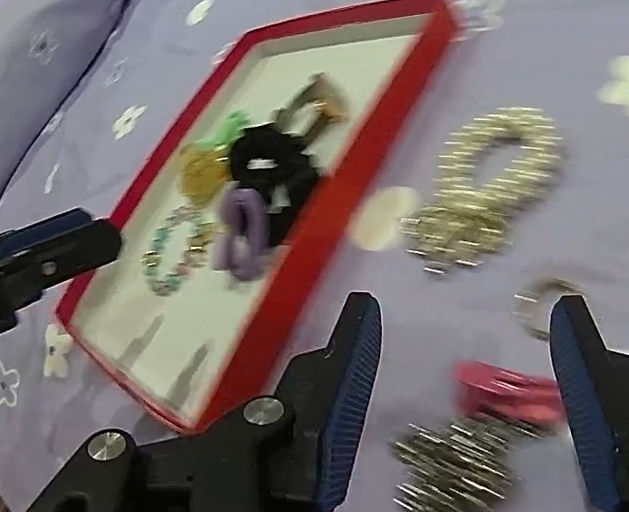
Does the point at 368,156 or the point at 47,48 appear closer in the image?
the point at 368,156

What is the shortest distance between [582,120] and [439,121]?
8.1cm

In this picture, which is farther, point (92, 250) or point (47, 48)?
point (47, 48)

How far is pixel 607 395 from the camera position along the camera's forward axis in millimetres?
79

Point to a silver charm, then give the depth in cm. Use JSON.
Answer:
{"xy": [453, 471], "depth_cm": 17.3}

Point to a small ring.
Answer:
(533, 302)

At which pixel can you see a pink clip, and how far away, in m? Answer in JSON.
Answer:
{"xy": [506, 388], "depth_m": 0.169}

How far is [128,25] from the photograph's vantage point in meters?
0.704

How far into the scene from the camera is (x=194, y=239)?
13.86 inches

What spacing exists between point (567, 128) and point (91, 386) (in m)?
0.325

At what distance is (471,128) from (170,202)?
24.5 cm

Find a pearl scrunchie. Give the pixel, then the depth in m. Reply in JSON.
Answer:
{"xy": [501, 163], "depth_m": 0.234}

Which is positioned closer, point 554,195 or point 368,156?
point 554,195

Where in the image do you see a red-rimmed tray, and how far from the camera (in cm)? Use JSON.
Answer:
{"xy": [361, 163], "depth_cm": 26.9}

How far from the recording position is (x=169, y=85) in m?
0.518

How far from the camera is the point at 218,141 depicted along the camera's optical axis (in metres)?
0.385

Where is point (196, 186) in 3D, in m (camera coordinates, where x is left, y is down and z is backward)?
(0.082, -0.045, -0.365)

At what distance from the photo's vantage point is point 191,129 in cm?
42.7

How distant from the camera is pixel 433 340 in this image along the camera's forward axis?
0.209m

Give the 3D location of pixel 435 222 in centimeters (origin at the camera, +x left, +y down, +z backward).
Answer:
(-5.4, -1.5, -23.7)

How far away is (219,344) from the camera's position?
28.3 cm

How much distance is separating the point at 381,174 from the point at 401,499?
0.165 meters
